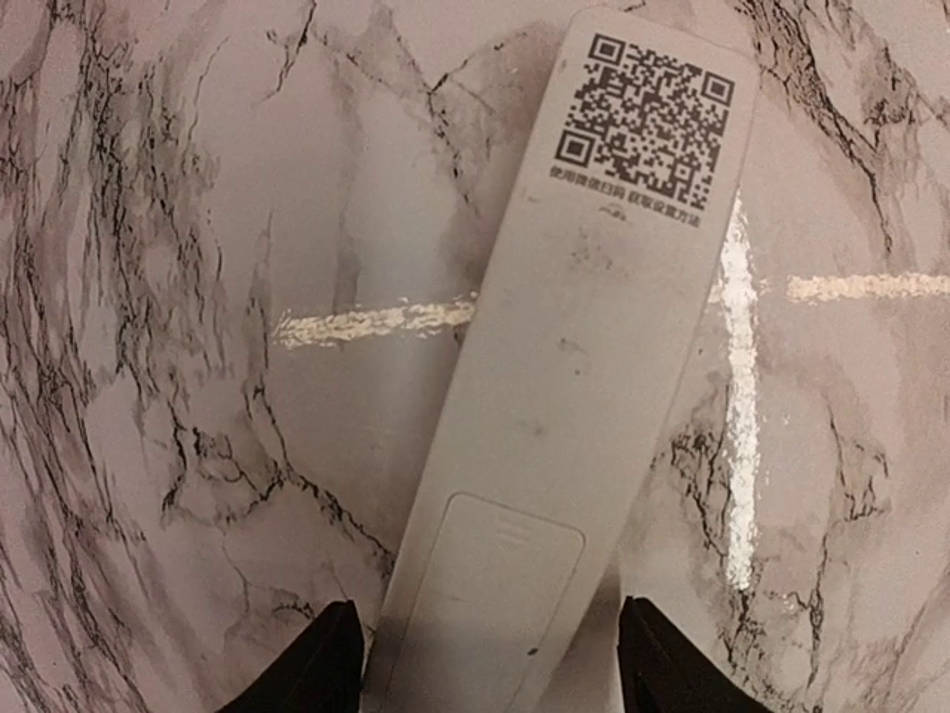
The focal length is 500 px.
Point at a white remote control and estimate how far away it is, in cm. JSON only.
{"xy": [601, 268], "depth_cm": 7.3}
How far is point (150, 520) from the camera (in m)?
0.115
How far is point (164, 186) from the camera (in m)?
0.105
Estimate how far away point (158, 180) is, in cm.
10.5
